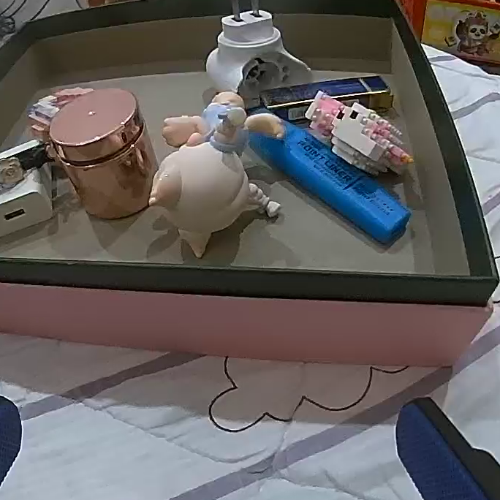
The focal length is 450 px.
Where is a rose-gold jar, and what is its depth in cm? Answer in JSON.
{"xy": [98, 134], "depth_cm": 19.2}
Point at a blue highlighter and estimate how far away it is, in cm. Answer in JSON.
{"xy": [301, 157], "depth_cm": 21.7}
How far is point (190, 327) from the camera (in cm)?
16.7
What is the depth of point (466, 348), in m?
0.149
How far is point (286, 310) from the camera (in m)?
0.147
